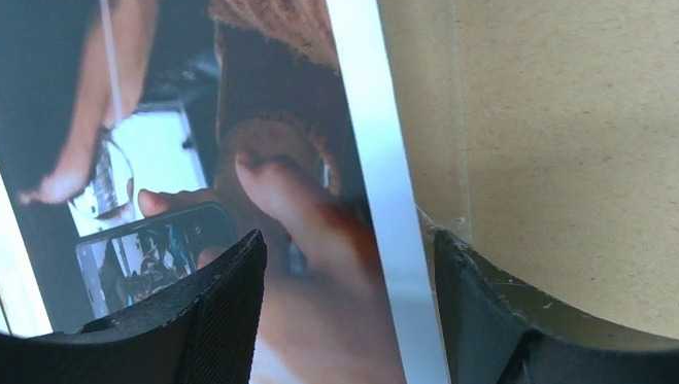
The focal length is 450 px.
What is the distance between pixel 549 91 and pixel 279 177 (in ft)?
0.300

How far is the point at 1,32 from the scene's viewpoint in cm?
23.9

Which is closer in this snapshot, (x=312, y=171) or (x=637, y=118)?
(x=637, y=118)

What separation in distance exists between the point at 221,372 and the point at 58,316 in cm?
25.0

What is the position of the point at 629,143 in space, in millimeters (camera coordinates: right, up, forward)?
(78, 13, 116)

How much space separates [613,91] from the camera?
0.115 metres

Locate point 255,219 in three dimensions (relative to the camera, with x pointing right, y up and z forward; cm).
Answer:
(-3.2, -1.1, 17.3)

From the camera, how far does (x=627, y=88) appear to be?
0.113m

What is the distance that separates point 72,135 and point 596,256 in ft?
0.785

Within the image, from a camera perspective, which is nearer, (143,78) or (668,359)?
(668,359)

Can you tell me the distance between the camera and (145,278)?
8.98 inches

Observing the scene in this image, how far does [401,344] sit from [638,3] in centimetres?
12.0

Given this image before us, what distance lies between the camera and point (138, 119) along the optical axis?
19.8 centimetres

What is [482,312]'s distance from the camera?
92mm

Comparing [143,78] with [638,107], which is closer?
[638,107]

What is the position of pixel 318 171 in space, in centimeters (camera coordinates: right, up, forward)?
(-0.7, 0.7, 15.0)

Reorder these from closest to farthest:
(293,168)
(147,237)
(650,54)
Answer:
(650,54)
(293,168)
(147,237)

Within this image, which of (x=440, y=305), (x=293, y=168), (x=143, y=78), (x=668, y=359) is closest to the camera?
(x=668, y=359)

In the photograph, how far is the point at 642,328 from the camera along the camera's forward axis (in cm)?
12.6

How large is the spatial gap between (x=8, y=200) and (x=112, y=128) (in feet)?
0.428

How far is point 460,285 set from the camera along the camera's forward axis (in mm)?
111

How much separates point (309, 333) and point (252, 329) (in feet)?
0.152

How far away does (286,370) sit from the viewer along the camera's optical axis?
0.184 meters
